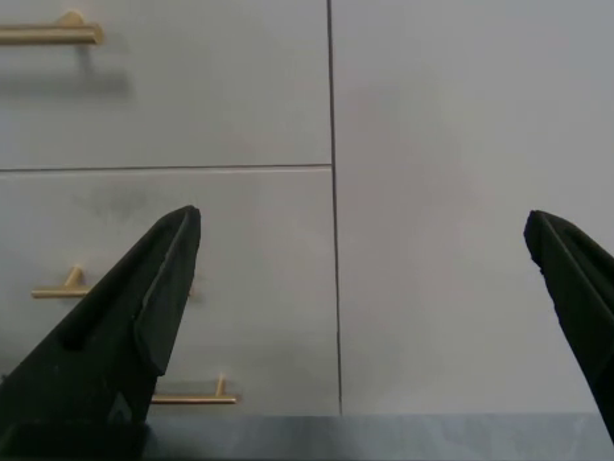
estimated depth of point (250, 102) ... 30.1 centimeters.
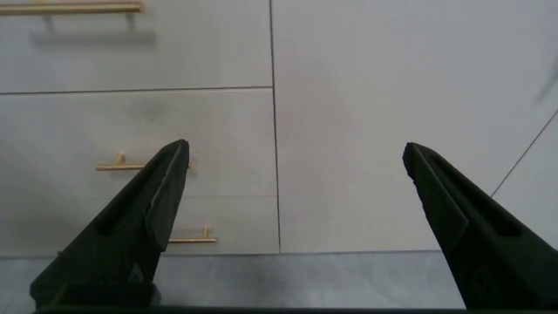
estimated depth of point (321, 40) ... 33.7 centimeters.
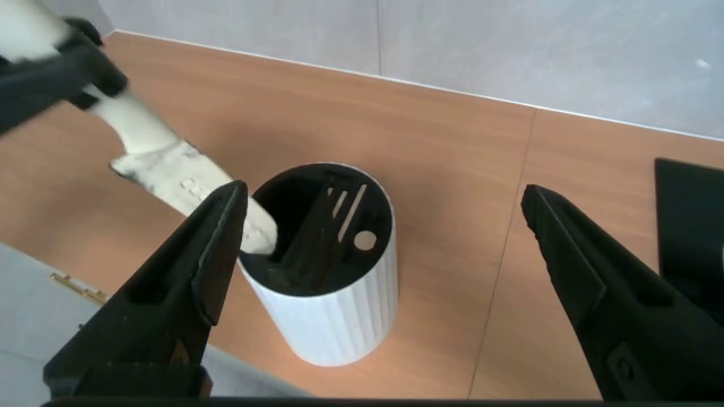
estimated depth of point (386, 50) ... 76.2 centimeters.
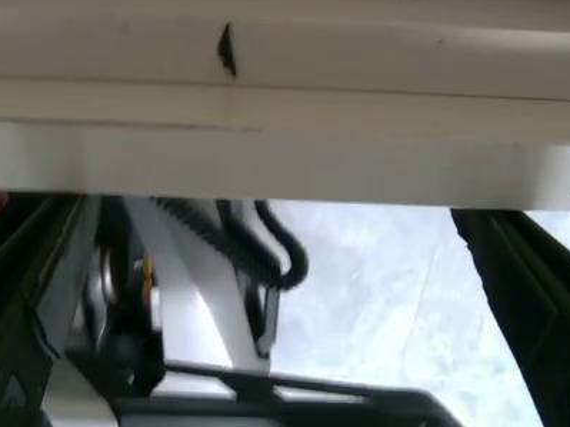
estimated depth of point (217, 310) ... 57.0 centimeters.
